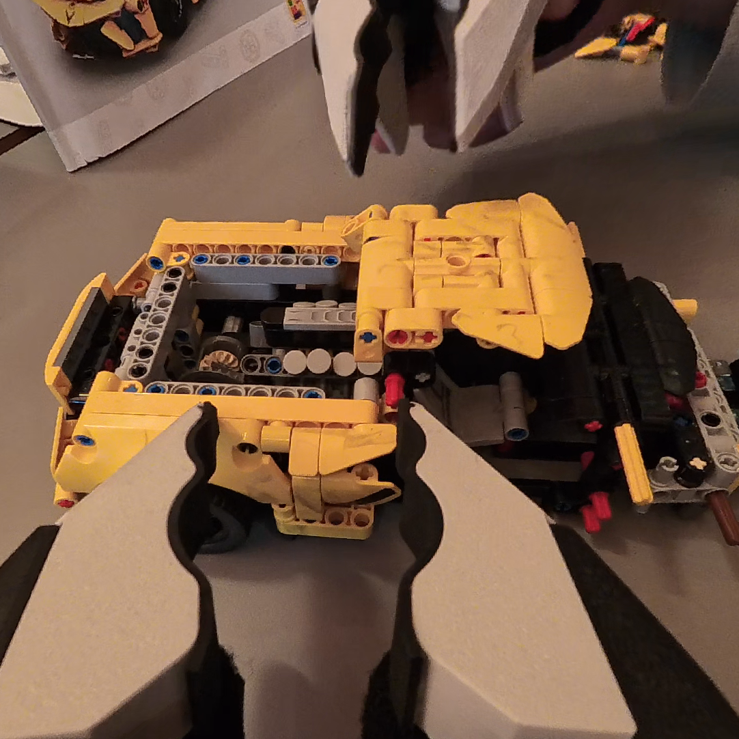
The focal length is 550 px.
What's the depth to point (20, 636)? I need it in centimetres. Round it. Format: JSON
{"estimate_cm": 6}
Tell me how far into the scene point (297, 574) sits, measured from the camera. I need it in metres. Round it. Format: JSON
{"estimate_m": 0.17}
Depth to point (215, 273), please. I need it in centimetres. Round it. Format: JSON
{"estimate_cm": 21}
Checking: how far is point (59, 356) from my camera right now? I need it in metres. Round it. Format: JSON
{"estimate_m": 0.18}
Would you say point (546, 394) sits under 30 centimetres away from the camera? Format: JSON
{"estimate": true}
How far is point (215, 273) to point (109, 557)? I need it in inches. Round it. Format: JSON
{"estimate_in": 6}
